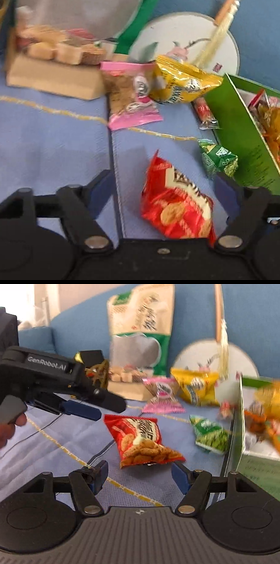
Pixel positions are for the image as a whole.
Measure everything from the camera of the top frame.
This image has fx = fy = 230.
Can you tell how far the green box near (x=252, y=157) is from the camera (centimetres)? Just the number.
26.1
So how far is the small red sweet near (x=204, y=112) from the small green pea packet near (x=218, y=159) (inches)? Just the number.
3.5
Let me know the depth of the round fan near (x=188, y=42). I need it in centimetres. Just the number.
29.8
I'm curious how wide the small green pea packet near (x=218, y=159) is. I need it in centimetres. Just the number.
3.6
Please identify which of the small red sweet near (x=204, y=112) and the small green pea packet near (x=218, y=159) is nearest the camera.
small green pea packet
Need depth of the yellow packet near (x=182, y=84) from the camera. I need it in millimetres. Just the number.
261
